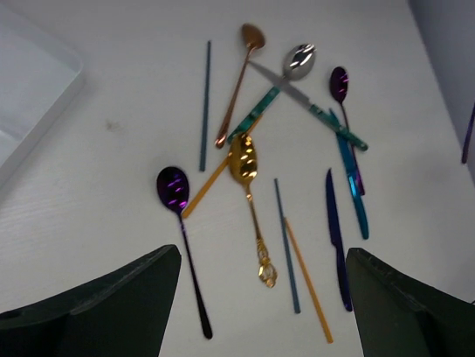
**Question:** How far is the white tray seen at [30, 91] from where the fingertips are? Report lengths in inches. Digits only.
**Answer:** 14.2

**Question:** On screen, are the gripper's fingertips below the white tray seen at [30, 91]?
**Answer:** yes

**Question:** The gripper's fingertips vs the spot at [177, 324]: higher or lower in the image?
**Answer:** higher

